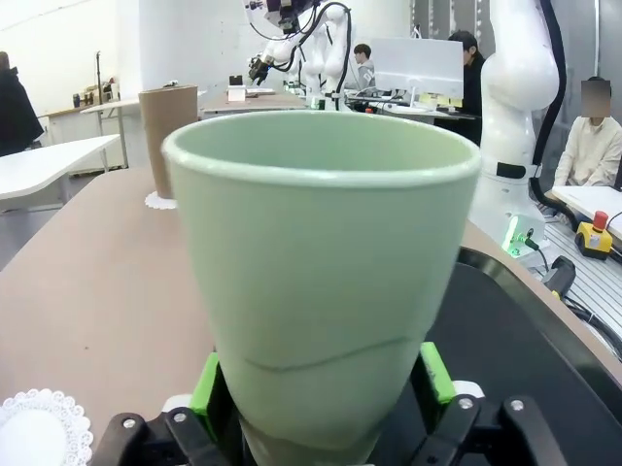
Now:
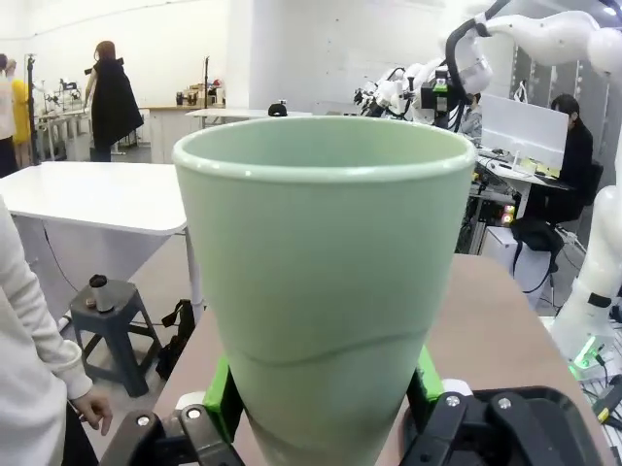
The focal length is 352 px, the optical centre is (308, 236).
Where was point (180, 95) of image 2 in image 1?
[76, 97]
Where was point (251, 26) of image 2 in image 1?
[138, 14]
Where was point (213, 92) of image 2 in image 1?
[108, 89]
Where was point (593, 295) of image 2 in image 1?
[500, 165]
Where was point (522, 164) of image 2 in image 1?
[421, 100]
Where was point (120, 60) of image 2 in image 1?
[15, 70]
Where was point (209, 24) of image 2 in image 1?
[100, 22]
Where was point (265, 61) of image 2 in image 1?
[157, 48]
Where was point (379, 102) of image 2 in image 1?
[264, 59]
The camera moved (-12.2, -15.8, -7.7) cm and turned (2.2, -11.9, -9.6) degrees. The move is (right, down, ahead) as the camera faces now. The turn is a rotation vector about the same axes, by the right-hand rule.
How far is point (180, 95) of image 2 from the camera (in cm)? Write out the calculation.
In image 1: (76, 97)
Lens distortion: too large to triangulate
Depth ≈ 392.1 cm
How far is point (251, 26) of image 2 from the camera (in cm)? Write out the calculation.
In image 1: (138, 14)
Lens distortion: too large to triangulate
Depth ≈ 313.7 cm
